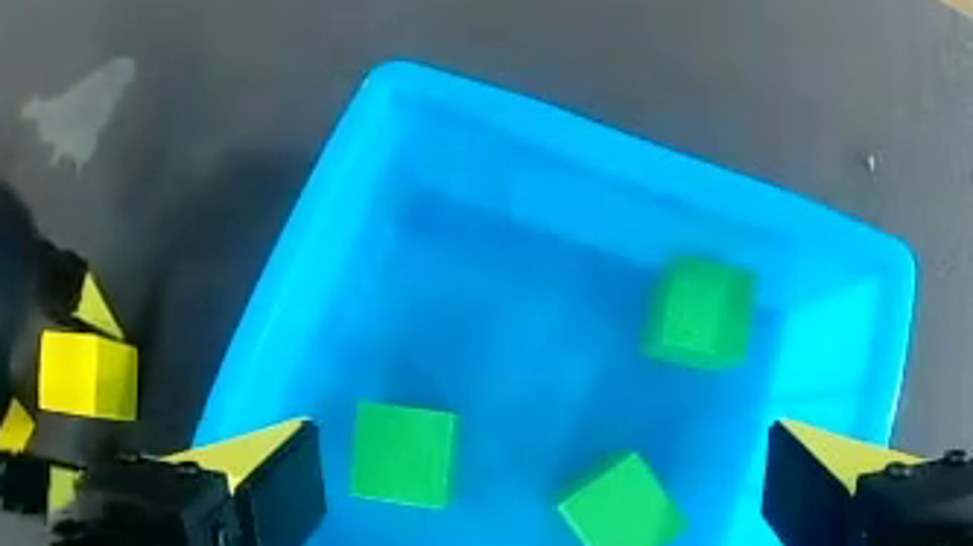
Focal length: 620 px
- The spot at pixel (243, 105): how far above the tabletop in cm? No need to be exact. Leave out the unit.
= 0
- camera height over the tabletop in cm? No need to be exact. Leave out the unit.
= 22
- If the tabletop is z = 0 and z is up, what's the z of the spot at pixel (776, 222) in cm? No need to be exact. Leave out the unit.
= 7
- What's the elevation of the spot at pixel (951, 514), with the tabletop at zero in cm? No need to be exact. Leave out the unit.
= 15
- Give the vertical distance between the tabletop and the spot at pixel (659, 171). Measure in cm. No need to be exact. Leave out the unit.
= 7
